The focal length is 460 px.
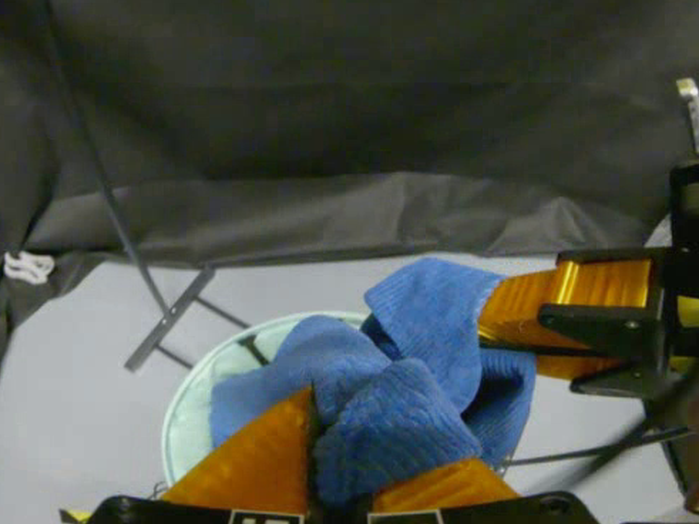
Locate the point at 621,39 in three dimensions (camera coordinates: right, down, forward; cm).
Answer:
(46.1, -39.8, 57.0)

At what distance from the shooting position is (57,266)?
948mm

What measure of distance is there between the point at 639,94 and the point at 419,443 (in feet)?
2.847

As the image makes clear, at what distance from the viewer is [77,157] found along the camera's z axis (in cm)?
74.6

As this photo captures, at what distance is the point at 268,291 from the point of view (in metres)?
1.043

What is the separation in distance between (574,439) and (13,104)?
1.355 metres

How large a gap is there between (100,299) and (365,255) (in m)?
0.657

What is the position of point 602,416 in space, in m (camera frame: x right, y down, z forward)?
(0.588, 0.438, 0.902)

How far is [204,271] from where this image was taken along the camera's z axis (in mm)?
1035

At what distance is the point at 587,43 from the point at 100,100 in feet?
2.643

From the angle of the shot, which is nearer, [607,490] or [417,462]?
[417,462]

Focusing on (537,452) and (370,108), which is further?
(537,452)

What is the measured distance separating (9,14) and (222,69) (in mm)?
356

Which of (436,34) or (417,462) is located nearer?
(417,462)

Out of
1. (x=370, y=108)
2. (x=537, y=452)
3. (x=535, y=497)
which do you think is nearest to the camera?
(x=535, y=497)

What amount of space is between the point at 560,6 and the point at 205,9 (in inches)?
20.57

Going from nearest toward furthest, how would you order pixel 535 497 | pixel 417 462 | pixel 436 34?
pixel 535 497
pixel 417 462
pixel 436 34

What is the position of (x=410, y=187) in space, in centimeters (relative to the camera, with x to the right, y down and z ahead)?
(12.9, -17.6, 93.6)

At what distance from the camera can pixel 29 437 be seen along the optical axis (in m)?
0.749

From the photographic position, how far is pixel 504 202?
101.7 centimetres

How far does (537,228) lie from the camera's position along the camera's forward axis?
42.78 inches

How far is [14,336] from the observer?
0.878 m

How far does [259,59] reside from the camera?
580 millimetres
